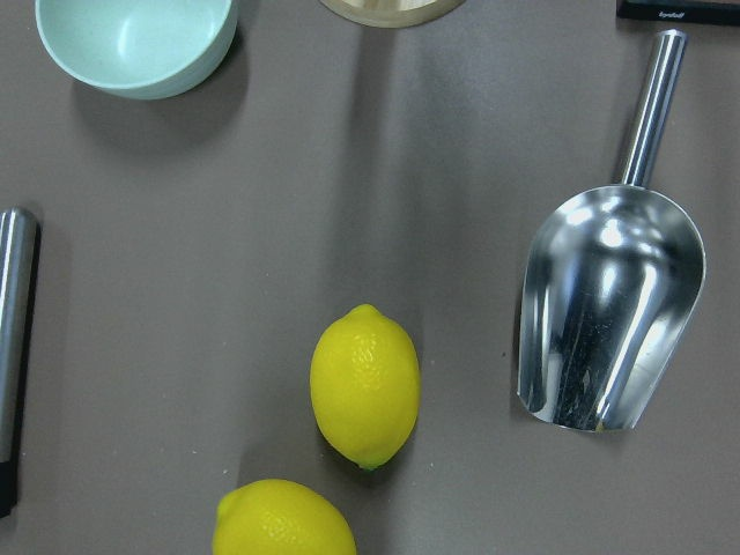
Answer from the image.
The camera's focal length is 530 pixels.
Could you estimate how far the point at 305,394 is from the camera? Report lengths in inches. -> About 13.9 in.
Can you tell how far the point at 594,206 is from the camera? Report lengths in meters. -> About 0.311 m.
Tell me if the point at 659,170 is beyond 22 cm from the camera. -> Yes.
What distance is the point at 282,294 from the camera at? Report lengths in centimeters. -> About 36.4 cm.
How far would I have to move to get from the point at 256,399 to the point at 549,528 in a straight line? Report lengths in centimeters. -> About 20.1 cm.
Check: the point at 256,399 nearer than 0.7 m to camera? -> Yes.
